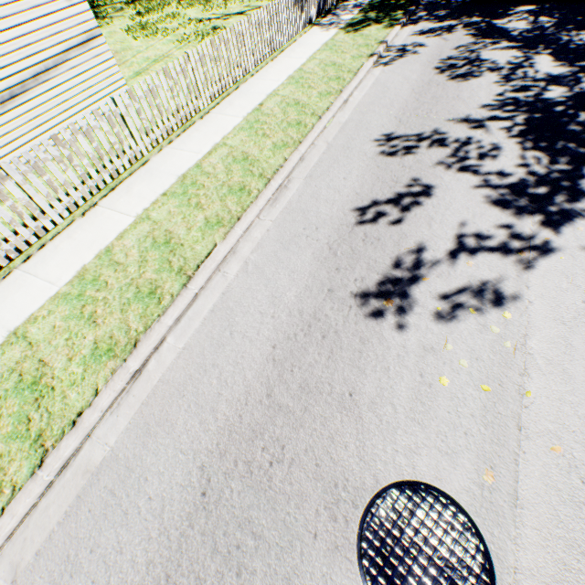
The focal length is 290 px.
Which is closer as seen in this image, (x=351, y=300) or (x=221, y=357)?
(x=221, y=357)

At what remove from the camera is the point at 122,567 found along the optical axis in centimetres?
275

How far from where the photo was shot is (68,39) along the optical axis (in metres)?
7.31

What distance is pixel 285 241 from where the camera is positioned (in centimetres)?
500

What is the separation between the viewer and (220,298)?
175 inches

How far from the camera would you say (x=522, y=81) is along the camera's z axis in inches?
294

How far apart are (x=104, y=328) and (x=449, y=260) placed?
5168 millimetres

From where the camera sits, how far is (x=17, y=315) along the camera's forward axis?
4.46 meters

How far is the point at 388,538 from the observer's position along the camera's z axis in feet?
8.81

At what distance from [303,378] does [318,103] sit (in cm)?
717

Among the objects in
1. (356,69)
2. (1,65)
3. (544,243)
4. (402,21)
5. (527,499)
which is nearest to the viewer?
(527,499)

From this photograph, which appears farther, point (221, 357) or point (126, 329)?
point (126, 329)

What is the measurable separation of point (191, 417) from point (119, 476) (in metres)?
0.91

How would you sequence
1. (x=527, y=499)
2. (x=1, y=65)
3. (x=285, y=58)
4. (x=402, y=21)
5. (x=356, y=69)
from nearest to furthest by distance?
(x=527, y=499) → (x=1, y=65) → (x=356, y=69) → (x=285, y=58) → (x=402, y=21)

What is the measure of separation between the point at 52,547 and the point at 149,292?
299 cm

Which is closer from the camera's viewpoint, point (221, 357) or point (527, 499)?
point (527, 499)

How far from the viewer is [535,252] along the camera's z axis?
438 cm

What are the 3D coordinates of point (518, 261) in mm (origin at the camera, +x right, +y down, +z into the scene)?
(3332, -451, 4309)

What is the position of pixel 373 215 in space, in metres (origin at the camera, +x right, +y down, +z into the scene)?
(1.43, -1.36, 5.16)

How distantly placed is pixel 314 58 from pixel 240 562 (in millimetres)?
12081

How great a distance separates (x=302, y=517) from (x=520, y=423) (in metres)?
2.48

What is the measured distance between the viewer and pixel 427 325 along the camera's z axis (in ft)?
12.7

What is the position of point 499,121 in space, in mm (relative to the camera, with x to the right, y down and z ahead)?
(4615, -3820, 6520)
